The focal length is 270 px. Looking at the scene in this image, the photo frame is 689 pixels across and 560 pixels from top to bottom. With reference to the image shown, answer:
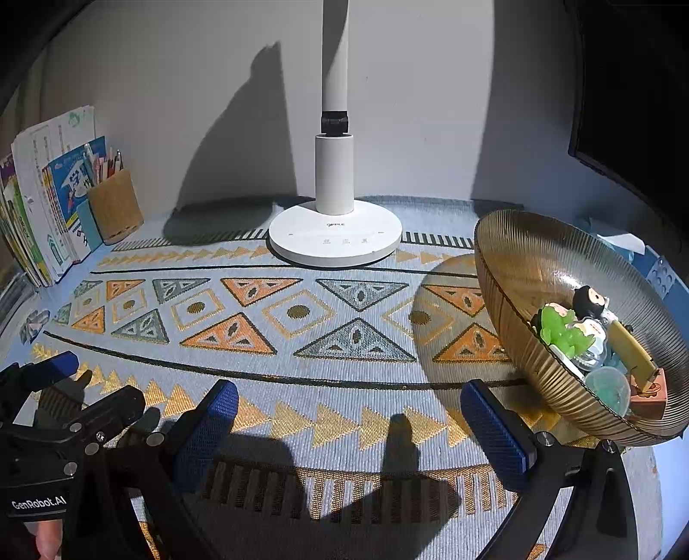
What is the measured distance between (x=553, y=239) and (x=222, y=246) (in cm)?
40.0

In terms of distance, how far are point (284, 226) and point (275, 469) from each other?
0.254 metres

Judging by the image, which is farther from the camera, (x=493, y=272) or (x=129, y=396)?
(x=493, y=272)

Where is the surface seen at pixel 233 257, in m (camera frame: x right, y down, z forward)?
(-0.129, -0.054, 0.278)

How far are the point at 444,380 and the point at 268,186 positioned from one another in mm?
366

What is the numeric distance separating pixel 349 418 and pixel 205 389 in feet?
0.329

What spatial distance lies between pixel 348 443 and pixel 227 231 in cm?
30.9

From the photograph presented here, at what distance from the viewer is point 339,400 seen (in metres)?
0.158

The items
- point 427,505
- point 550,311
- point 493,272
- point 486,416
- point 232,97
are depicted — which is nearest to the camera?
point 486,416

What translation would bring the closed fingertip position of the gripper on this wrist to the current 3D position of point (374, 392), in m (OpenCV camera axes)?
(0.016, 0.019, 0.033)

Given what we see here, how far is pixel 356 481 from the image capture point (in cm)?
12.0

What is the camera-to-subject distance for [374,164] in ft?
1.124

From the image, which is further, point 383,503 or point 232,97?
point 232,97

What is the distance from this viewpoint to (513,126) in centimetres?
26.9

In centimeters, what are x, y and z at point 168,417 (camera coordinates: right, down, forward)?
(-12.2, 7.6, 13.8)

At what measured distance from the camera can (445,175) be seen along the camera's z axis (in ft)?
1.128

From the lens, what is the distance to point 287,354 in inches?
7.25

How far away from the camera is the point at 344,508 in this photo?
108 millimetres

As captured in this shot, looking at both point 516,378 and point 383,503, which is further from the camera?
point 516,378

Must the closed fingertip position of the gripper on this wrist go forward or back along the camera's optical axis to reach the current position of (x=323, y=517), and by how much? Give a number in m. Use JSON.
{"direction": "back", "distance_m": 0.025}

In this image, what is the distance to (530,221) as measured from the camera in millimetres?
231

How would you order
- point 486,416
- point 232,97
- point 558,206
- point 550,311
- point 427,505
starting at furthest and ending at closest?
1. point 558,206
2. point 232,97
3. point 550,311
4. point 427,505
5. point 486,416

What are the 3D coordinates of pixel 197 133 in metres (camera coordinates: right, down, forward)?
(-0.237, -0.271, 0.302)

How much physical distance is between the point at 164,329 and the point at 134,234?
307 mm

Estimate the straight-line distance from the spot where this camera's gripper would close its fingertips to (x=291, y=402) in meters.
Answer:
0.051

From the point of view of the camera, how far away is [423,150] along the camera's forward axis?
32.1 centimetres

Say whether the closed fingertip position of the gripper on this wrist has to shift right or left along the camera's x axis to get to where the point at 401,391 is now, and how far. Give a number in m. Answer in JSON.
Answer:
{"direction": "right", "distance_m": 0.034}
